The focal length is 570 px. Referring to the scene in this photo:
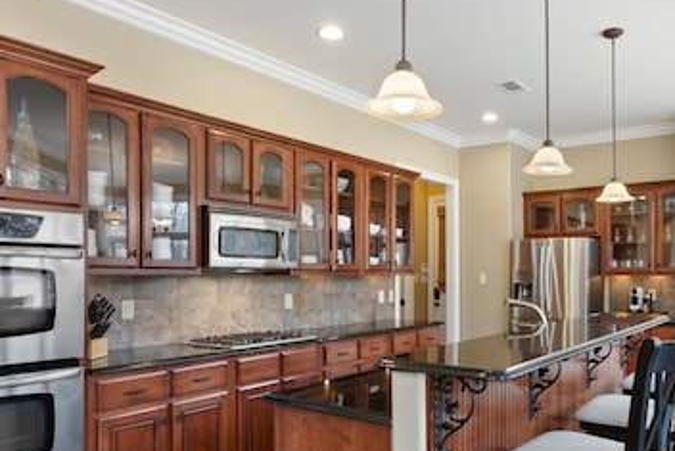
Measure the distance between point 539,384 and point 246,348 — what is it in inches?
70.9

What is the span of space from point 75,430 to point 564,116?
4.72 metres

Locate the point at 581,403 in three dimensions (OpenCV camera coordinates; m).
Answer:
(1.26, 0.92, 2.73)

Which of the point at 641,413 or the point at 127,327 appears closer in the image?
the point at 641,413

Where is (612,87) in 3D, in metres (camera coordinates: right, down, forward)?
(2.26, -1.13, 4.52)

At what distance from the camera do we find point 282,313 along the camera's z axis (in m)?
4.39

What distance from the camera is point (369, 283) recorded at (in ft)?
17.1

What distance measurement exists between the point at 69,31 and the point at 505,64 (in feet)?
8.97

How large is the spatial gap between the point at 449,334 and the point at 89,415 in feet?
13.6

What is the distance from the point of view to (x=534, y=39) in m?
3.74

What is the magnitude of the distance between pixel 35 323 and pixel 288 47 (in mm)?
2383

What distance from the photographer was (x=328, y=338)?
157 inches

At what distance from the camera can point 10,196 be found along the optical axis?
262cm

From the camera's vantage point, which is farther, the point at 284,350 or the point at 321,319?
the point at 321,319

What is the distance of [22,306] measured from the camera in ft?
8.54

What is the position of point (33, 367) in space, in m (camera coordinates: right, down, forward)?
(-1.25, 0.61, 2.60)

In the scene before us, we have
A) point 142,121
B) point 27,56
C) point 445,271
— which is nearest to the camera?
point 27,56

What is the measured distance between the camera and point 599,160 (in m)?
5.91

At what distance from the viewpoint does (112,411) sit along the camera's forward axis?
283 centimetres

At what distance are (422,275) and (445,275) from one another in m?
0.87

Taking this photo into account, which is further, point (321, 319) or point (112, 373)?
point (321, 319)

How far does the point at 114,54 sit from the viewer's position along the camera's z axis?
356cm

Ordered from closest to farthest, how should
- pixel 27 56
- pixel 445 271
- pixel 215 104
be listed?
pixel 27 56, pixel 215 104, pixel 445 271
